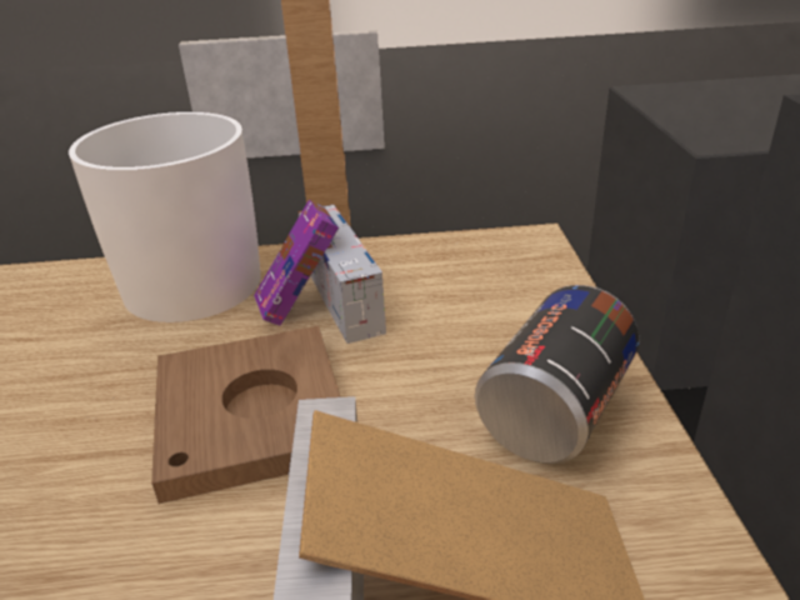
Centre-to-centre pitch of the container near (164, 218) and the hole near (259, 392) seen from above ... 8 in
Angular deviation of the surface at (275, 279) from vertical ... 37°
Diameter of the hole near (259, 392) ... 2 in
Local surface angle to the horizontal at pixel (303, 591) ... 0°
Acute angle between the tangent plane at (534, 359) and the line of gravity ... 87°
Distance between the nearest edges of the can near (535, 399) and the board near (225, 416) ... 3 in
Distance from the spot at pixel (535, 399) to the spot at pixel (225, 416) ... 8 in
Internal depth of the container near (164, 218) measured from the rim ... 5 in
